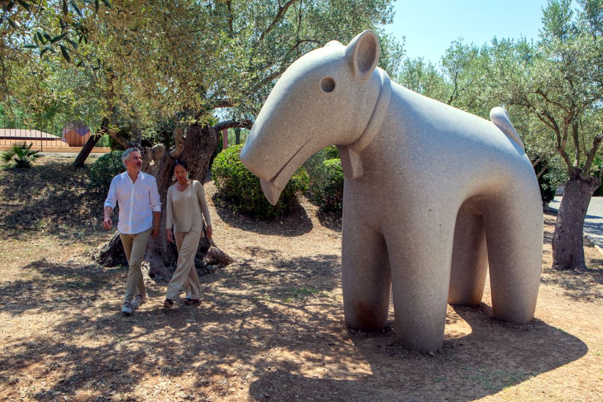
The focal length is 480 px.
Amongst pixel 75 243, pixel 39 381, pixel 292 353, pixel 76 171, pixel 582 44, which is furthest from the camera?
pixel 76 171

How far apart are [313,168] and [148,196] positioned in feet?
18.6

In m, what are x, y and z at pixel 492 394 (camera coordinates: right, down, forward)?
(1.46, 1.48, 3.70)

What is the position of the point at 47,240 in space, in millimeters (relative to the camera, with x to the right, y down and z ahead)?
(-5078, 783, 9680)

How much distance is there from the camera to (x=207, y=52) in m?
5.71

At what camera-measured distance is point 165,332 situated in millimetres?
4805

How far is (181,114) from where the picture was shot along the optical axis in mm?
8516

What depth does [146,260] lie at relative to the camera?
24.9 feet

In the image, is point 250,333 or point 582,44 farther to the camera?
point 582,44

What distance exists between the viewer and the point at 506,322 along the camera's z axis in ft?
17.9

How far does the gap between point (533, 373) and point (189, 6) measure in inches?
205

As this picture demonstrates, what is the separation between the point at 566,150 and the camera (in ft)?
41.7

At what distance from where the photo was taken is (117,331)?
15.8ft

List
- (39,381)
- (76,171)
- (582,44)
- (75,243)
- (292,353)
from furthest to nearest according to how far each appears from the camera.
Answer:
(76,171), (75,243), (582,44), (292,353), (39,381)

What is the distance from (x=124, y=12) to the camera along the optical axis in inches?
170

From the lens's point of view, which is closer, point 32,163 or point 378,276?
point 378,276

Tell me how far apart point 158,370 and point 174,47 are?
3.50 metres

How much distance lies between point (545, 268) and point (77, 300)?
323 inches

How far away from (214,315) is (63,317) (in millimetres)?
1625

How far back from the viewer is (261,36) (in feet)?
28.4

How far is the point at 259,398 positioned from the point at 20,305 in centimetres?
391

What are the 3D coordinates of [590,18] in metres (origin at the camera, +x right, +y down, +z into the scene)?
(5.23, -3.30, 8.76)

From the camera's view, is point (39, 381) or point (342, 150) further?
point (342, 150)
